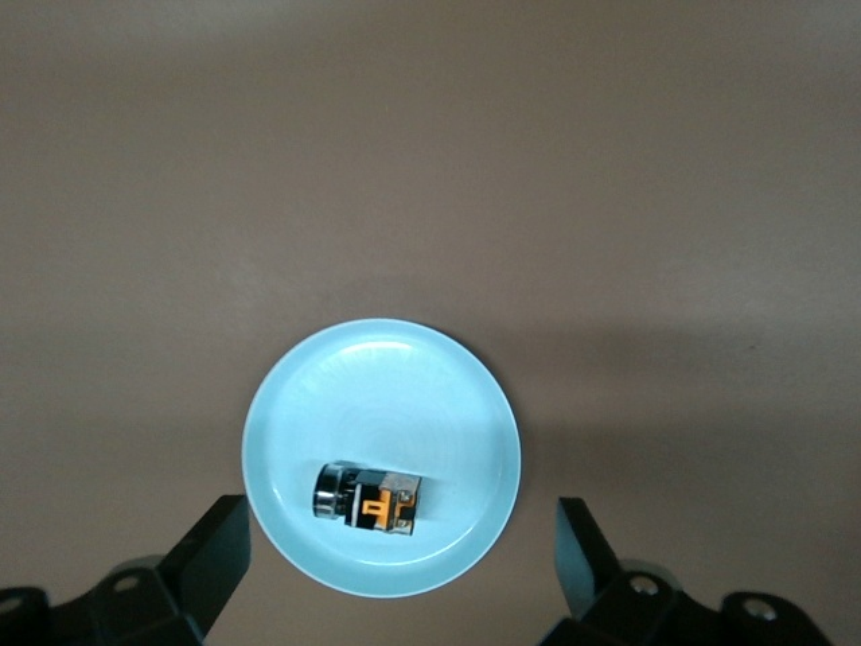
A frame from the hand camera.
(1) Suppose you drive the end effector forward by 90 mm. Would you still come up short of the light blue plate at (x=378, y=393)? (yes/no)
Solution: Yes
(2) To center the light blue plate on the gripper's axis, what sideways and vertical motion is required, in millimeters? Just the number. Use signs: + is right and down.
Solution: -29, 0
